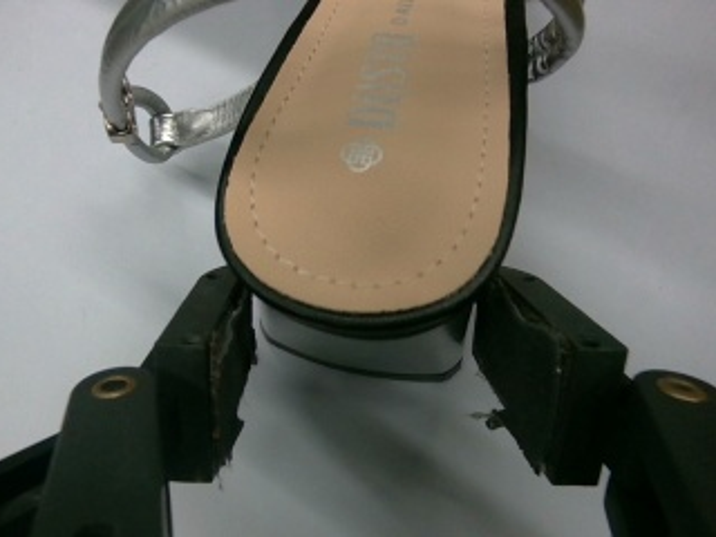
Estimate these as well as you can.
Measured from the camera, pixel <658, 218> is 5.5 in away.
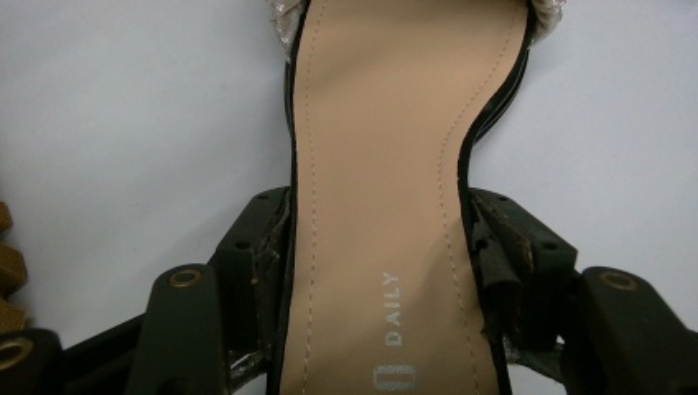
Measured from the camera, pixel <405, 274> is 3.1 in away.
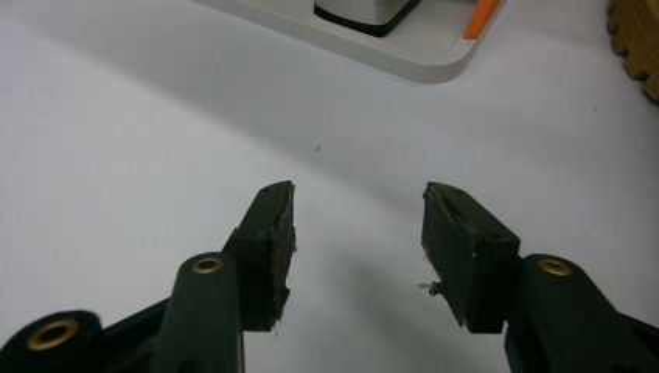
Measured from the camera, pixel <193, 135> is 6.8 in away.
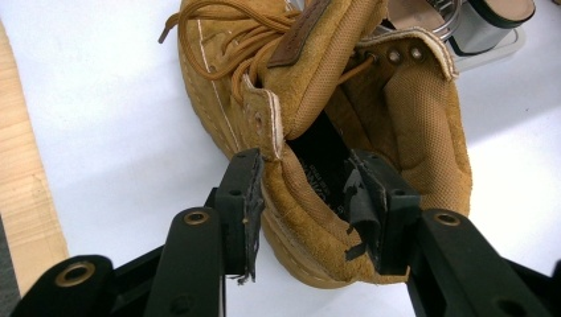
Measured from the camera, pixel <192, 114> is 10.2 in away.
